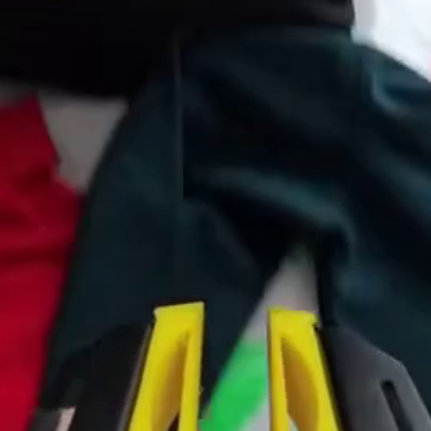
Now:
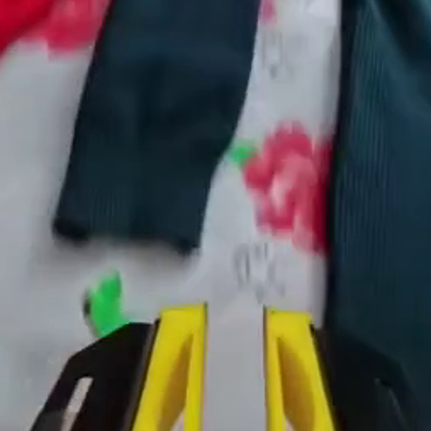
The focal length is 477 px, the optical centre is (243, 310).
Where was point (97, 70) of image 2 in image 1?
out of view
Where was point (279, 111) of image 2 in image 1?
out of view
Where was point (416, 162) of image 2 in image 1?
out of view
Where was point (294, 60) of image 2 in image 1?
out of view
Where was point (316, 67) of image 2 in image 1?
out of view
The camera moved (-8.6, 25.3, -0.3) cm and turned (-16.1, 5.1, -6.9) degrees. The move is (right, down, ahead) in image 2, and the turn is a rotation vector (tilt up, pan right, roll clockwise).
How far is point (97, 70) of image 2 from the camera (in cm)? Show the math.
In image 1: out of view, so can't triangulate
Depth by eye ≈ 24.0 cm
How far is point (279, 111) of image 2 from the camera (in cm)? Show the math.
In image 1: out of view, so can't triangulate
Depth by eye ≈ 28.6 cm
